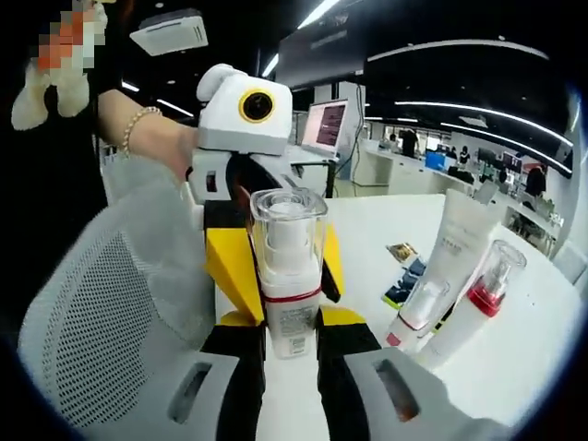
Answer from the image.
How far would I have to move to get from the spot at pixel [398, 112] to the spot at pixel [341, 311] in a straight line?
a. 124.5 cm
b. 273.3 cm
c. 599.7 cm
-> c
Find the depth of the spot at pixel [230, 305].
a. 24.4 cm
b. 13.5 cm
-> a
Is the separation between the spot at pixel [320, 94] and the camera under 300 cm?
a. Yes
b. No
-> b
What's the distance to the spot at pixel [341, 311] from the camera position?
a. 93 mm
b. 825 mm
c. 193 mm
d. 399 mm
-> a
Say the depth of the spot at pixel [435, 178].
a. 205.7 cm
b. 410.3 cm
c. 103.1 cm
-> a
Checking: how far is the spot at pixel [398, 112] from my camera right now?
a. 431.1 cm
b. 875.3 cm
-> a
